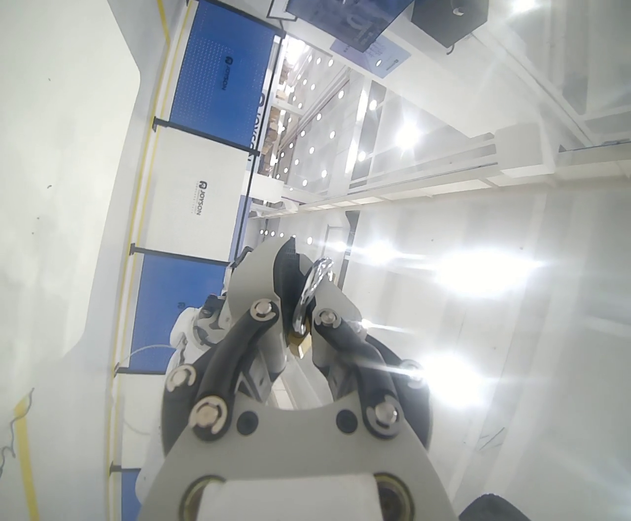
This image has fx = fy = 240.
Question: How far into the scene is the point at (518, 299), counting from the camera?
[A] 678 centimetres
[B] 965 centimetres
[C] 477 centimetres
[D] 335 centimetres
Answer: D

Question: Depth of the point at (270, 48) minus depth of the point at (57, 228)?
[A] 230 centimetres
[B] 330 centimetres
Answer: A

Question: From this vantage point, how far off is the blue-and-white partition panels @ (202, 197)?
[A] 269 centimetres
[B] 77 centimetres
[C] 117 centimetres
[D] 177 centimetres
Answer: A

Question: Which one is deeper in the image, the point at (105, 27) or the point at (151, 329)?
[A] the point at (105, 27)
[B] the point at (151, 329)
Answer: B

